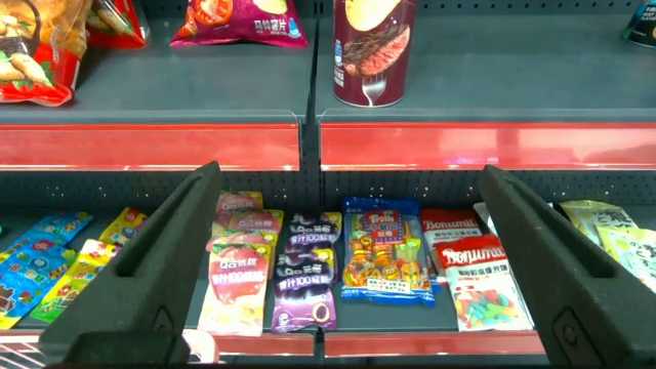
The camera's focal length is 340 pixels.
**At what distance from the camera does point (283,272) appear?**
623 millimetres

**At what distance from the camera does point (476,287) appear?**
583 millimetres

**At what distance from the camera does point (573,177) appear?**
728 millimetres

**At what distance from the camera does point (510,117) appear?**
262 millimetres

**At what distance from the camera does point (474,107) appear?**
278 millimetres

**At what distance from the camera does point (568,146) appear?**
268 millimetres

